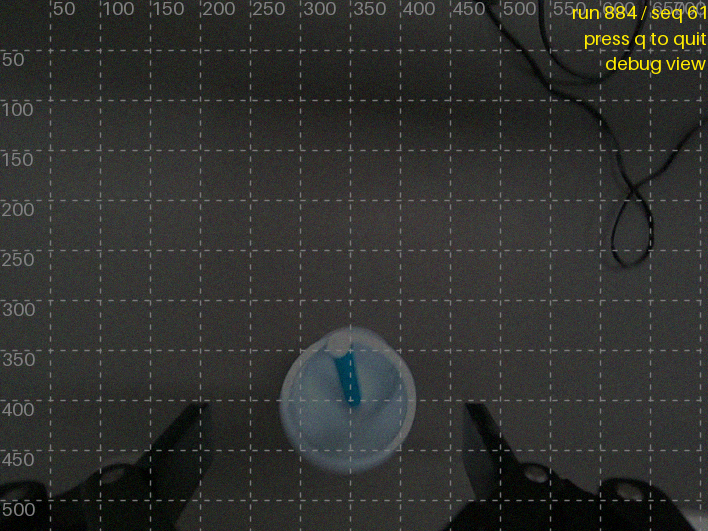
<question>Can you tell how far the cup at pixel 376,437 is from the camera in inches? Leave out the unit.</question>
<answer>12.6</answer>
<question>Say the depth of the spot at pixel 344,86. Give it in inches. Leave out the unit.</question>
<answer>15.7</answer>
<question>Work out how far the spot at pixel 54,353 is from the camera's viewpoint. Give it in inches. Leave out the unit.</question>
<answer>14.9</answer>
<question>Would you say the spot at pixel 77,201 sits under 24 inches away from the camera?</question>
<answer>Yes.</answer>
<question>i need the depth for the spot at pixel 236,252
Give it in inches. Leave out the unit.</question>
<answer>15.3</answer>
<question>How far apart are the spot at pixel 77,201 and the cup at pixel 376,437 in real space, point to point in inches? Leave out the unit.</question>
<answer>13.2</answer>
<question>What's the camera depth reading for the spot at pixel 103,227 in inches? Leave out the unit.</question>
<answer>15.2</answer>
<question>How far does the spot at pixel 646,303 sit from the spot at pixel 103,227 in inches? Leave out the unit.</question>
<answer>19.9</answer>
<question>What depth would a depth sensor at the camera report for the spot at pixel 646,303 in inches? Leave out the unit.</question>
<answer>15.6</answer>
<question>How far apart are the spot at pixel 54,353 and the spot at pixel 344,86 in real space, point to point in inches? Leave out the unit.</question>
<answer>14.1</answer>
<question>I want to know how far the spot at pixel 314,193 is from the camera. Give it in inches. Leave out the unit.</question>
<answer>15.5</answer>
